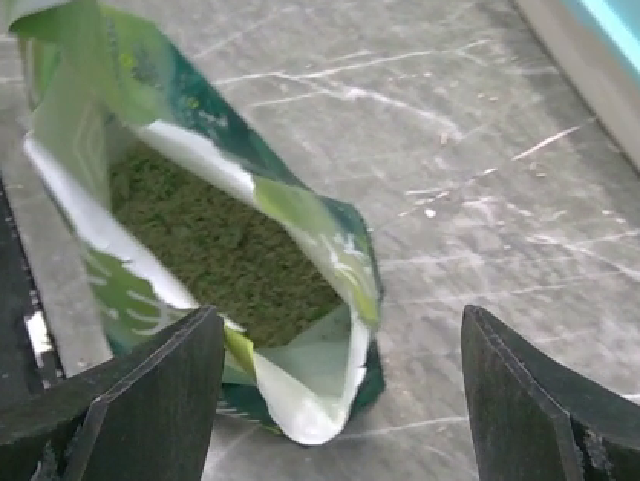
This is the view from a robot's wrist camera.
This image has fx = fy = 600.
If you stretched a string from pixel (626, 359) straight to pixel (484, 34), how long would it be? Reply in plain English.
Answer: Just about 0.28m.
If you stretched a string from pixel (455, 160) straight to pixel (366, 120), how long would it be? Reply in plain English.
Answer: Just about 0.07m.
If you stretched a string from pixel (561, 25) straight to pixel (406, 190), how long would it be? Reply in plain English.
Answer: Just about 0.17m.
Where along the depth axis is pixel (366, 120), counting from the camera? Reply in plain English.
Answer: About 0.46m.
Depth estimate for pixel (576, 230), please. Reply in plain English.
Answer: About 0.40m from the camera.
